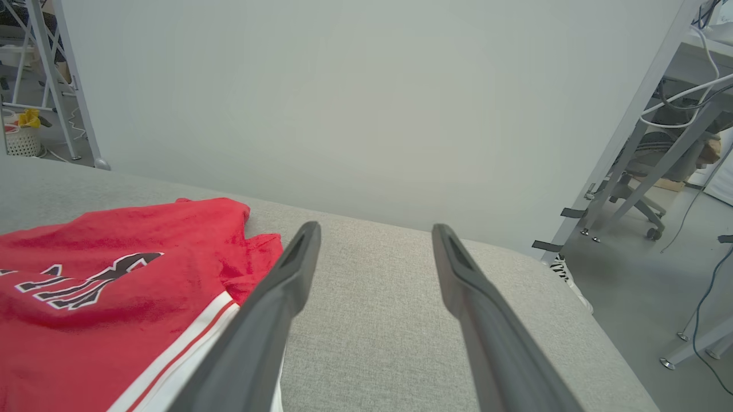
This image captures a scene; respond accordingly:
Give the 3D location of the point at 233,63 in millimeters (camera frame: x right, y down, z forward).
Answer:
(-271, -291, 570)

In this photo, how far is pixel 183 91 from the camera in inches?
24.28

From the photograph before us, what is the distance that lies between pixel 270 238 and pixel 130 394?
0.602ft

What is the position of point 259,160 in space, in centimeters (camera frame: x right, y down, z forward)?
(-25.2, -10.5, 66.4)

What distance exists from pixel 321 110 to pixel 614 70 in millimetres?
535

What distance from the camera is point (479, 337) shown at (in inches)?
2.67

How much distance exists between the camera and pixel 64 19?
584 mm

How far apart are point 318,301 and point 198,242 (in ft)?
0.45

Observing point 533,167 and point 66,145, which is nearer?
point 533,167

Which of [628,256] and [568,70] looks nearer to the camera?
[568,70]

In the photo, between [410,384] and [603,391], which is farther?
[603,391]

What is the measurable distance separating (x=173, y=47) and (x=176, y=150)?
238 mm

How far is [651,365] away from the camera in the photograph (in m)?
0.79

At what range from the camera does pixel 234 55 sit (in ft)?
1.85

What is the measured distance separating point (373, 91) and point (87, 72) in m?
0.69

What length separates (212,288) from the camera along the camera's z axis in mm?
233

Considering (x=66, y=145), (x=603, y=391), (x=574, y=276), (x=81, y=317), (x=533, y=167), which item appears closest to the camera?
(x=81, y=317)

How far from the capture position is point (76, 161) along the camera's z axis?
1193mm

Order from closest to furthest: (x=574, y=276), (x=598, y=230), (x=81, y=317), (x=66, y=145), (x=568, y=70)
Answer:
(x=81, y=317)
(x=568, y=70)
(x=574, y=276)
(x=66, y=145)
(x=598, y=230)

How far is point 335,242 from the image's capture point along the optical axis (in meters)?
0.39

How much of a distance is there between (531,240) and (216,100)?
2.559 ft

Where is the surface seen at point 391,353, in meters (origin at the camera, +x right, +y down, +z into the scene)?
(0.024, 0.134, 0.252)

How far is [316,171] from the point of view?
0.65m
